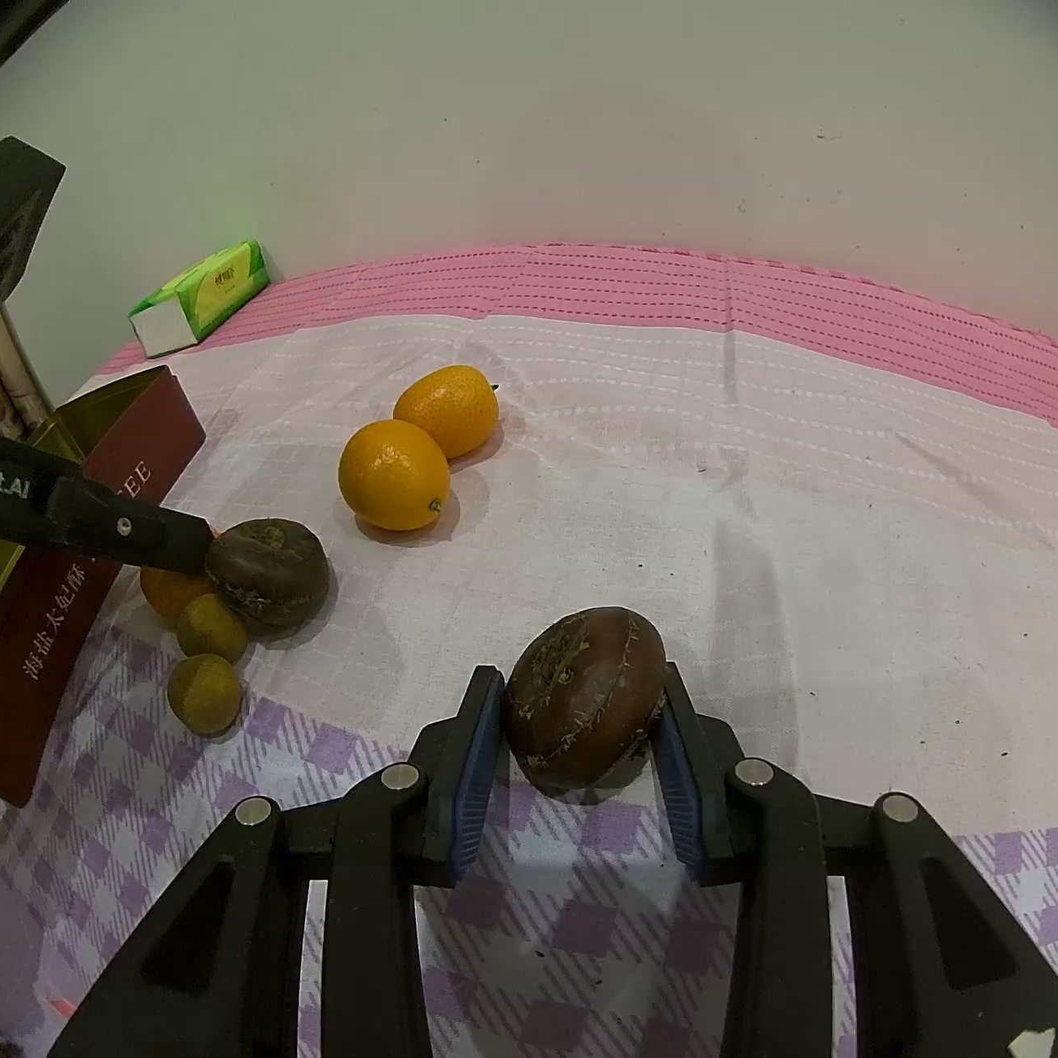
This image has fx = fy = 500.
Prompt: Give the pixel coordinates of a brown wrinkled fruit. Answer in JSON.
Response: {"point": [588, 697]}

